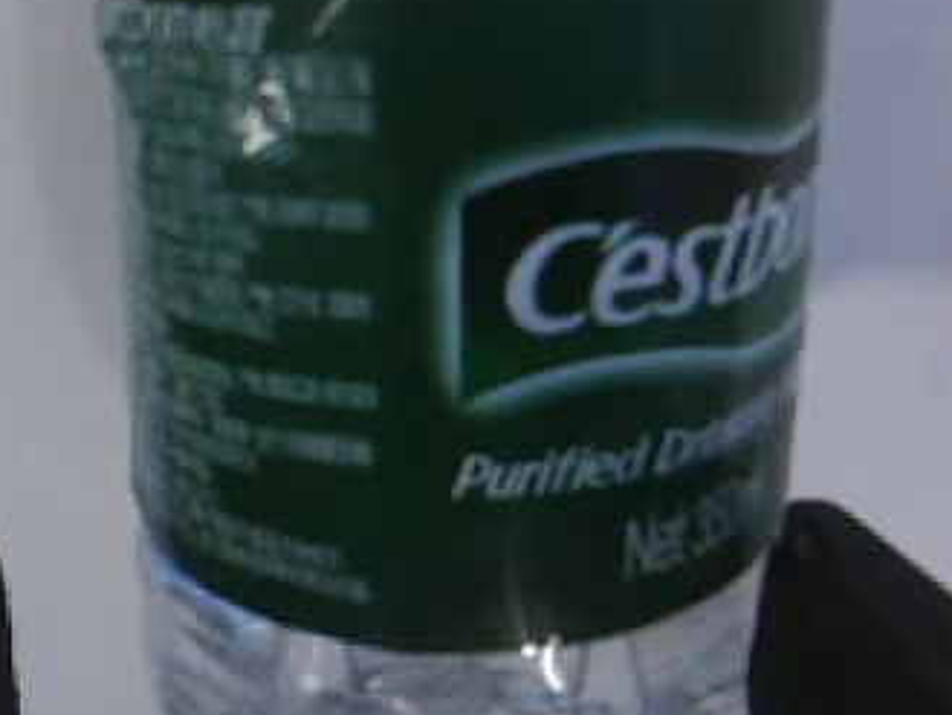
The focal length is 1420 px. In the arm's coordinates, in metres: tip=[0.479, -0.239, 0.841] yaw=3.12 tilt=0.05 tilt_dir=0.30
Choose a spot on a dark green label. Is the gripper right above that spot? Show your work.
Dark green label: at (470, 201)
Going straight down, the gripper lands at: (373, 546)
Offset right in the image ≈ 0.006 m
Offset up in the image ≈ 0.035 m
Image right, in the arm's axes = (cos(yaw), sin(yaw)) = (cos(3.12), sin(3.12)) = (-1.000, 0.022)
Image up, in the arm's axes = (-sin(yaw), cos(yaw)) = (-0.022, -1.000)
Move = offset right × image right + offset up × image up = 0.006 × (-1.000, 0.022) + 0.035 × (-0.022, -1.000) = (-0.007, -0.035) m
Target = tip + move = (0.479, -0.239) + (-0.007, -0.035) = (0.472, -0.274) m
Length of the move = √((-0.007)² + (-0.035)²) = 0.036 m
Lined up (within 0.02 m)? 0.036 ≥ 0.02, so no
